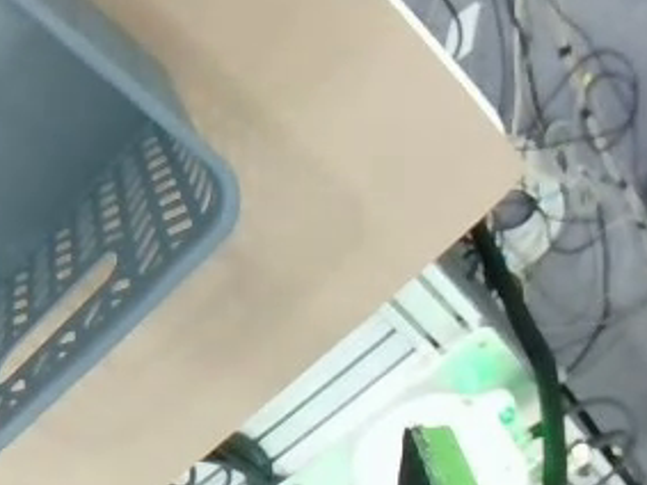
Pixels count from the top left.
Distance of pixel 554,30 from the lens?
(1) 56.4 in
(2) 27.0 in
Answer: (1)
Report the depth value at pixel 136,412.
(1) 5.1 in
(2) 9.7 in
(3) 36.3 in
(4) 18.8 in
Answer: (4)
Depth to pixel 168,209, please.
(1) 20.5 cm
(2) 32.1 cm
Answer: (2)
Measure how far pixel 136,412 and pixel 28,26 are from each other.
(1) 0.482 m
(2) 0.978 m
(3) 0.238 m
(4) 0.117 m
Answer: (3)
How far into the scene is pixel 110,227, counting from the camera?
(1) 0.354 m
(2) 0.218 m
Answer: (1)
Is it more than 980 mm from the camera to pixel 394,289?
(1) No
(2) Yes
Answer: (1)
